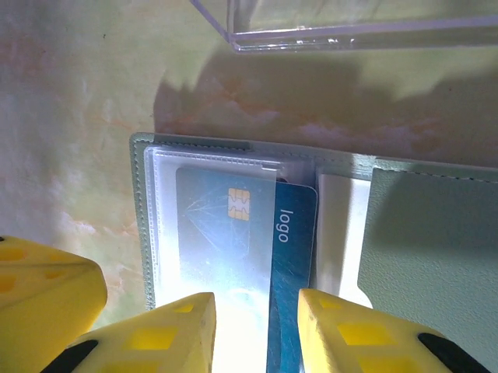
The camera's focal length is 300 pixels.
Q1. wrist cam: the blue chip card near column 221, row 225 above or below the jaws' center line, how far
A1. 1.1 cm up

Q2. What's the forward offset of the blue chip card near column 221, row 225 from the fingertips along the tool axis?
A2. about 2.8 cm

Q3. In this image, how far are the gripper's fingertips from the blue logo card near column 294, row 256?
A3. about 2.0 cm

Q4. The blue chip card near column 221, row 225, left or right of the fingertips, and how much?
A4. 1.3 cm to the left

